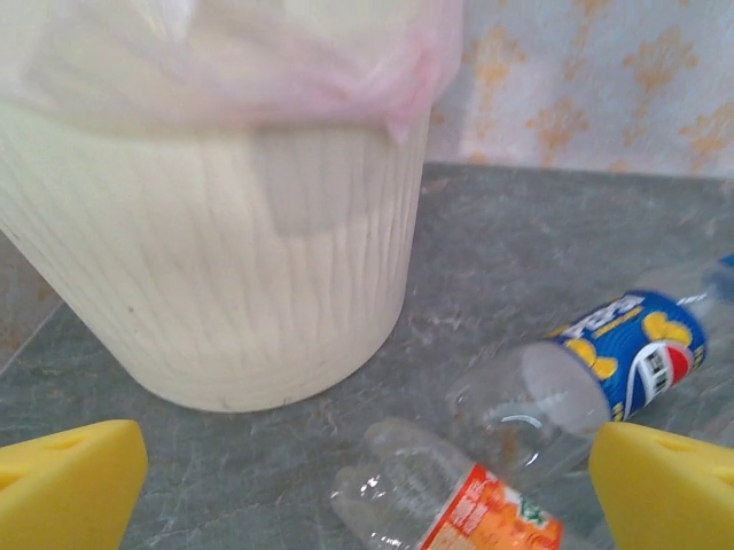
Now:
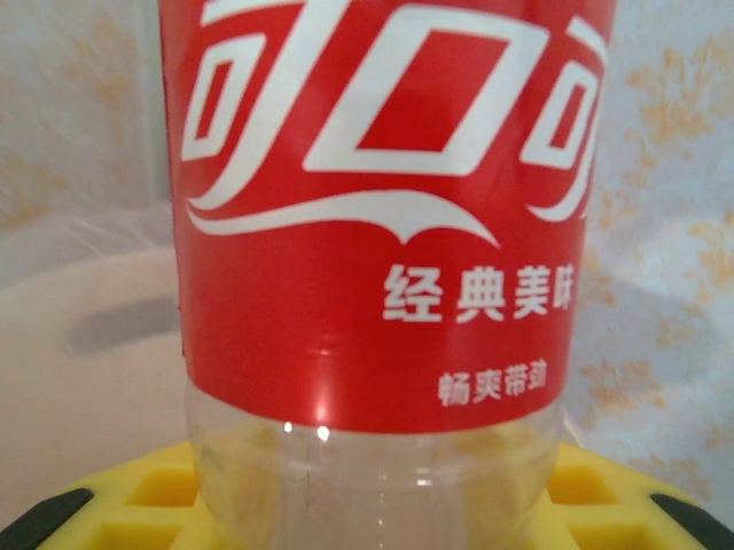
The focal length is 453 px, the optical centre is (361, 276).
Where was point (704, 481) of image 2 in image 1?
out of view
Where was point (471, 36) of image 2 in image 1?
out of view
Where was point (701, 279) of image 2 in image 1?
out of view
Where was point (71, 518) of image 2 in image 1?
on the gripper
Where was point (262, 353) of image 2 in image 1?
out of view
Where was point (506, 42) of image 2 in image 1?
out of view
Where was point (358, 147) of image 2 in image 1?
out of view
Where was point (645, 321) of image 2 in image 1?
out of view
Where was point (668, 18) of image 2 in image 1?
out of view
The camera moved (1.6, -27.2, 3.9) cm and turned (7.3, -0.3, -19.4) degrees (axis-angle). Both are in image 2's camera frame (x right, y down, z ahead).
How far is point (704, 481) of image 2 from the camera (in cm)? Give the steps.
Match in image 1: out of view, so can't triangulate
Depth by eye ≈ 33.2 cm
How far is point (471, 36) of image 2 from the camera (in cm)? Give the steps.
Match in image 1: out of view, so can't triangulate
Depth by eye ≈ 5.2 cm
